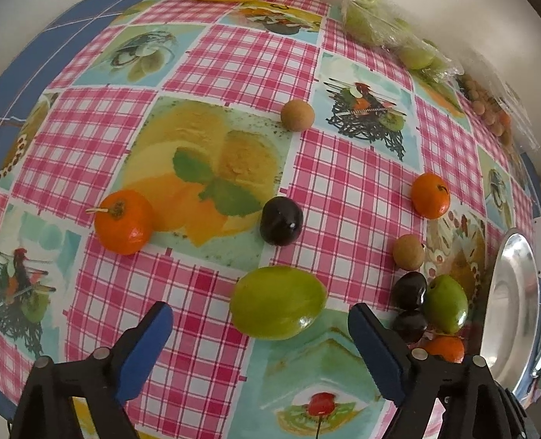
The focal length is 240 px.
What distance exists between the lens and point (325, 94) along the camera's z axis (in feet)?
0.643

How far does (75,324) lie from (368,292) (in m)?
0.209

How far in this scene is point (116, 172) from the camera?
0.145m

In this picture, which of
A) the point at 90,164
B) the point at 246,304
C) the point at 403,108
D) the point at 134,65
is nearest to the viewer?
the point at 246,304

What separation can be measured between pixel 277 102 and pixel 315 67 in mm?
75

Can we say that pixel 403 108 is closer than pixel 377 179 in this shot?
No

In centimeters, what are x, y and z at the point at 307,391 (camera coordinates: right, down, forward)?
(2.7, 11.4, 12.7)

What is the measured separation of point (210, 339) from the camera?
0.127 m

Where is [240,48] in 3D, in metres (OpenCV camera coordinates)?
(-0.028, -0.177, 0.197)

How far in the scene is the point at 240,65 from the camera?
0.622 feet

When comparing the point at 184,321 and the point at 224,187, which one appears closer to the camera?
the point at 184,321

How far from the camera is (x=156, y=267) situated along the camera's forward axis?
13.4 centimetres

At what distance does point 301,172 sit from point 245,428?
185 mm

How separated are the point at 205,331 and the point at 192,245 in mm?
54

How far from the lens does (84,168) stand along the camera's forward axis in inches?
5.54

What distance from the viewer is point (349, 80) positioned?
20.9cm

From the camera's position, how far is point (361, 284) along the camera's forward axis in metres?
0.154

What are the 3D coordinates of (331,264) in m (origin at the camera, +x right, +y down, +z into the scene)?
(0.041, 0.030, 0.153)

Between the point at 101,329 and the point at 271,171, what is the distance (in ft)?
0.526

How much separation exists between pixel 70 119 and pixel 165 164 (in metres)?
0.125

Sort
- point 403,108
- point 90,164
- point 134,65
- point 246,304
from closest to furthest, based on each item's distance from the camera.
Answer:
1. point 246,304
2. point 90,164
3. point 134,65
4. point 403,108

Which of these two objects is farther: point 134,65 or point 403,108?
point 403,108

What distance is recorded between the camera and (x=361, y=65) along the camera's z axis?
22.1 centimetres
